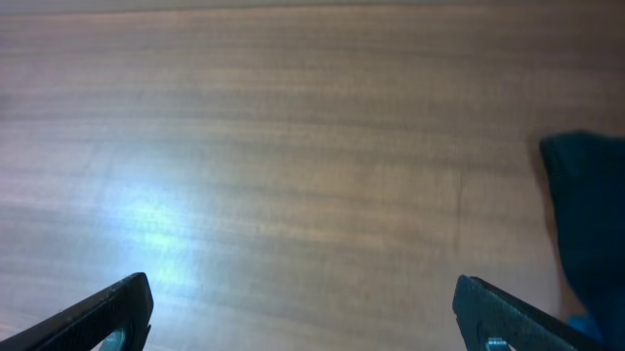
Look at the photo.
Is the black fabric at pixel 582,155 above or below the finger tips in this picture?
above
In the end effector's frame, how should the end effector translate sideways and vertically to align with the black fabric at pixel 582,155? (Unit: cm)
27.6 cm to the right and 4.4 cm down
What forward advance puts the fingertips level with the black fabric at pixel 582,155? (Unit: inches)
about 9.0 in
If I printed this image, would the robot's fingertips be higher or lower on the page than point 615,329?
higher
